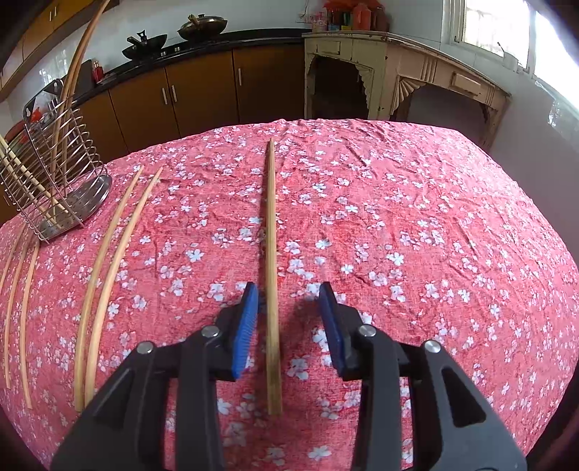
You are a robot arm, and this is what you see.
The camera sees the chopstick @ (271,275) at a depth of 5.2 inches.
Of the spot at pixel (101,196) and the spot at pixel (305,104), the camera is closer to the spot at pixel (101,196).
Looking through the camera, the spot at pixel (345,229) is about 6.3 inches away.
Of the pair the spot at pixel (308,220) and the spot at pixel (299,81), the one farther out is the spot at pixel (299,81).
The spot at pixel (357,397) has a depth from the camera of 3.4 inches.
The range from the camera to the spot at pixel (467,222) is 6.6 inches.
